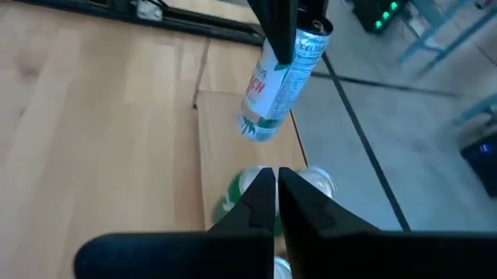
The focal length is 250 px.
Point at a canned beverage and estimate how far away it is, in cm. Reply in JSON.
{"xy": [316, 177], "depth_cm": 31.2}
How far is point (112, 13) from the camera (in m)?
0.58
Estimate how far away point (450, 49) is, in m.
3.23
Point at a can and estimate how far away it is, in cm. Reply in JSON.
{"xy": [278, 80], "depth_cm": 24.6}
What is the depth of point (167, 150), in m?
0.45
